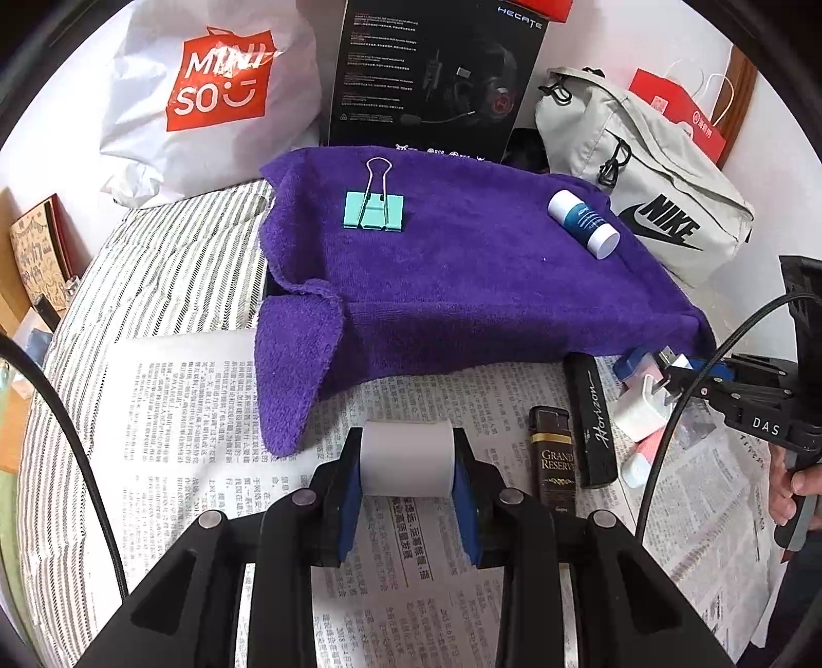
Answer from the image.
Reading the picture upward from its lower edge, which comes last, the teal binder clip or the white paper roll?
the teal binder clip
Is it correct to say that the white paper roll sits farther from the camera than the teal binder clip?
no
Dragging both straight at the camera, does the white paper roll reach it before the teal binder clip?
yes
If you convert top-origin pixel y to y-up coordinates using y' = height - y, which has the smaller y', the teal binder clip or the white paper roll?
the white paper roll
